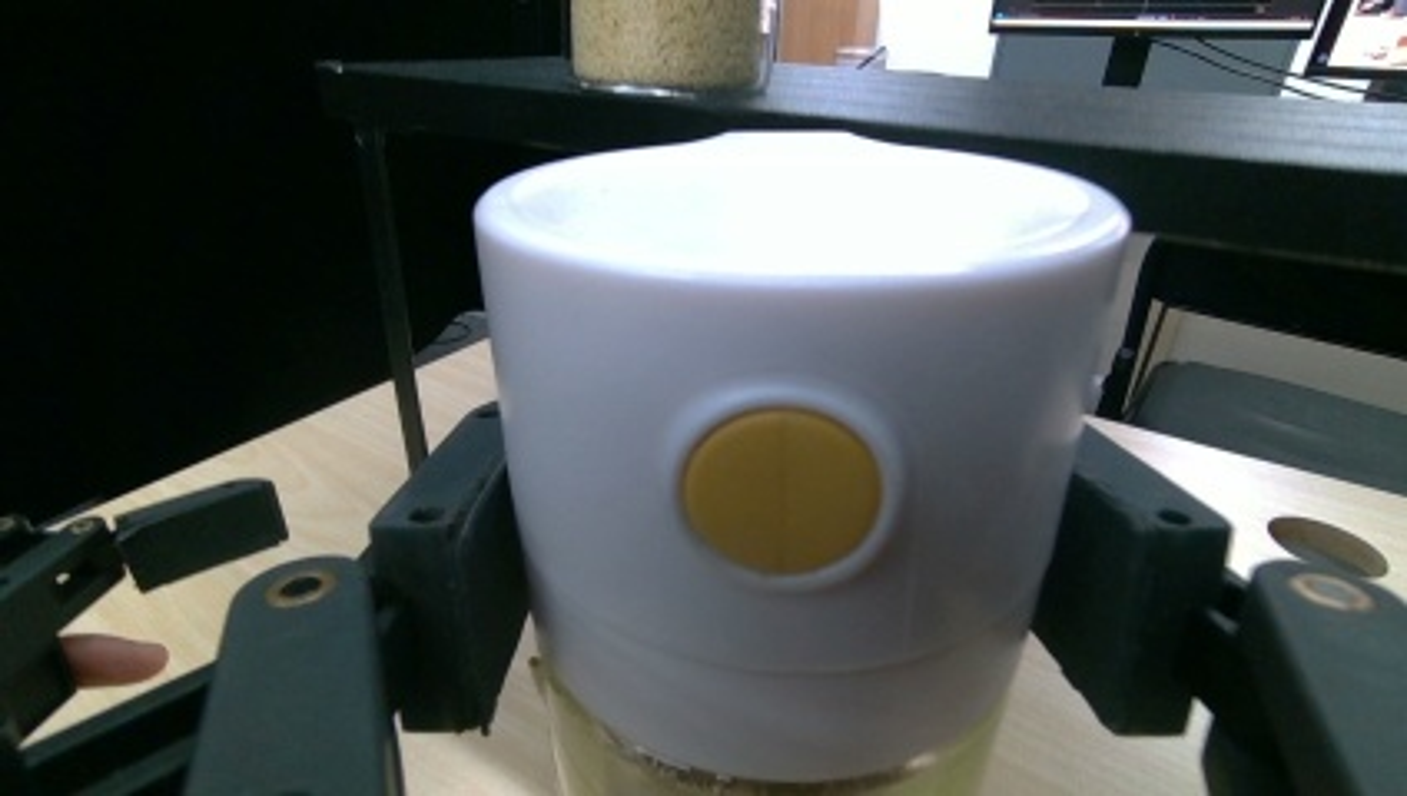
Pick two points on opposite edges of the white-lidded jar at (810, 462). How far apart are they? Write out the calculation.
Physical span: about 5.2 cm
Edge pixels: (509, 462), (1070, 462)
Apparent span = 1070 - 509 = 561 px
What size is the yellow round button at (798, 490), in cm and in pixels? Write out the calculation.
Physical span: about 1.5 cm
Edge pixels: (681, 490), (881, 490)
Apparent span = 881 - 681 = 200 px
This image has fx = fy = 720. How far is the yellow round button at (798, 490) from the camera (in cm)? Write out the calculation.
Depth = focal length * physical span / apparent span = 720 * 1.5 / 200 = 5.4 cm
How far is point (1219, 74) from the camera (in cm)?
157.5
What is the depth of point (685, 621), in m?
0.064
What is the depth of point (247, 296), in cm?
120.7
